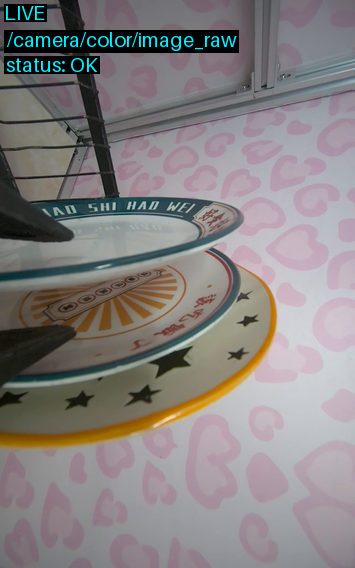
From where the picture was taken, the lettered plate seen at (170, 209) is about 175 millimetres away.
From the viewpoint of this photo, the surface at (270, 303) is 133 millimetres away.
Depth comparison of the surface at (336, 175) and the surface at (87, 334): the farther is the surface at (336, 175).
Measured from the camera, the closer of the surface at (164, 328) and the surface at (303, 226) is the surface at (164, 328).
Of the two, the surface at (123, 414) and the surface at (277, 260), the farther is the surface at (277, 260).
